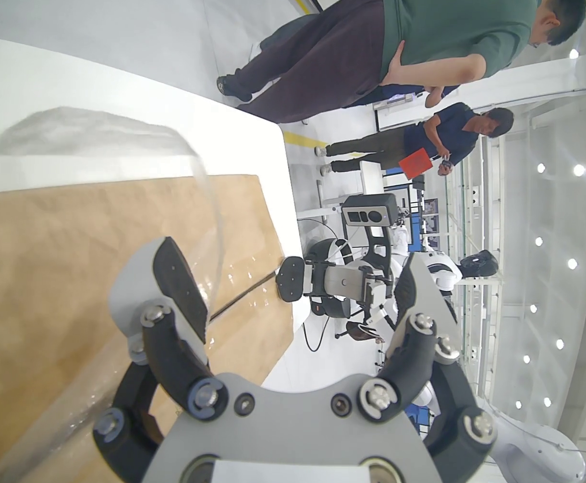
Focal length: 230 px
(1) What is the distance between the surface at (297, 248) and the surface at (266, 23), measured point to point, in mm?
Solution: 2059
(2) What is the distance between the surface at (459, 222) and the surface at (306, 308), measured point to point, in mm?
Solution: 5345
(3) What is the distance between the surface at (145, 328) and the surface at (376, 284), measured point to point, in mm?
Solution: 218
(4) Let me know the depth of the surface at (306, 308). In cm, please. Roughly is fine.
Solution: 73
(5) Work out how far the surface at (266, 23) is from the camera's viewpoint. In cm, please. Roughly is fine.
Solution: 175
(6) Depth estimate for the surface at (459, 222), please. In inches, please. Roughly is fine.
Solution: 187
